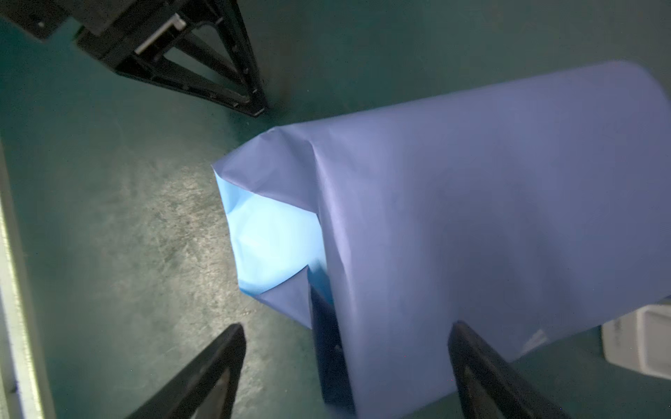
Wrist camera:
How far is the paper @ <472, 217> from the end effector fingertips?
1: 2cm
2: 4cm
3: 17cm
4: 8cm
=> 4
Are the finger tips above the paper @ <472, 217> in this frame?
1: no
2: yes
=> 1
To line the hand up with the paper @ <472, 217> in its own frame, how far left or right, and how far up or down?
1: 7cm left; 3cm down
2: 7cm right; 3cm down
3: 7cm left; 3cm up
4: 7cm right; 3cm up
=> 4
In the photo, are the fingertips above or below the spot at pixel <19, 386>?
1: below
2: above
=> 2
